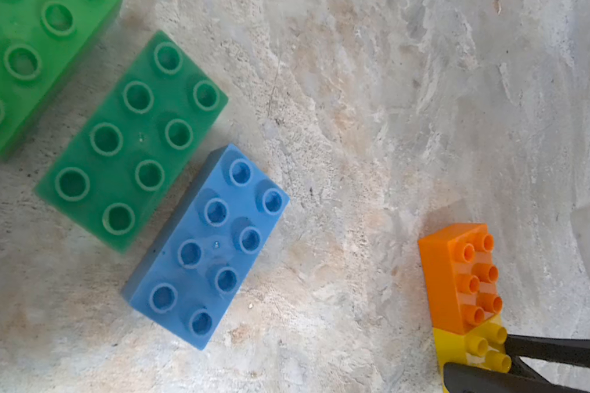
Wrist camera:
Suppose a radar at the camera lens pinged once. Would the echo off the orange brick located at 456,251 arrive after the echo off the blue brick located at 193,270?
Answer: yes
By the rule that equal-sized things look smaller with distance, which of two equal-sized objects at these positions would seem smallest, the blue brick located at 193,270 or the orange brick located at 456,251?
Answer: the orange brick
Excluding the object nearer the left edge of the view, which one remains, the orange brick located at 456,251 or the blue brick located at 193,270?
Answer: the orange brick
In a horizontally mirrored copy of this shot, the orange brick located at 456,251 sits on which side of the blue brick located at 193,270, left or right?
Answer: left
